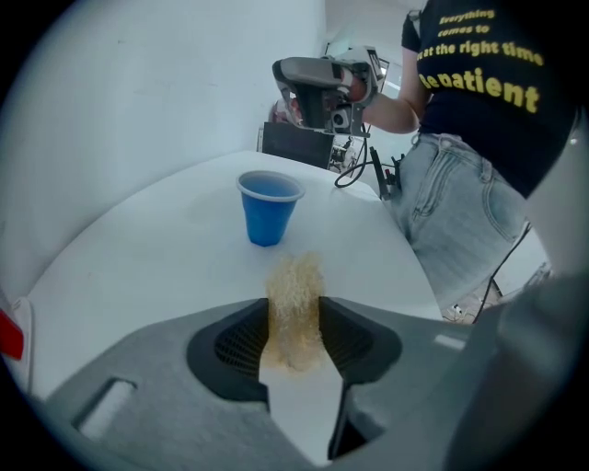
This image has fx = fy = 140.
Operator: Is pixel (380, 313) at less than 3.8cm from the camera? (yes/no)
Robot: No
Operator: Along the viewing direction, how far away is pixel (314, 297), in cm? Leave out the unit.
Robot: 10.1
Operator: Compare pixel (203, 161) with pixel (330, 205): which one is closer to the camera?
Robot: pixel (330, 205)
